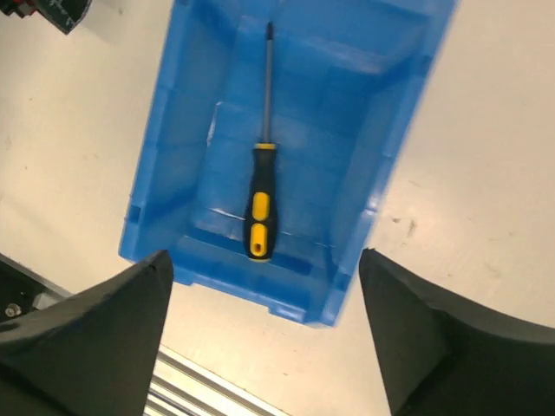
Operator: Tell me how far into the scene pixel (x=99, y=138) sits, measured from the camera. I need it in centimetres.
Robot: 35.3 centimetres
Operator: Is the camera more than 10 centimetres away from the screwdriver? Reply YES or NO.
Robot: YES
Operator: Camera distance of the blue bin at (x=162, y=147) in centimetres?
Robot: 24.2 centimetres
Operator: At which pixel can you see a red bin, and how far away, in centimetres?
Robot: not visible
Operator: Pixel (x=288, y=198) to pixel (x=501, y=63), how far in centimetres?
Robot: 20.8 centimetres
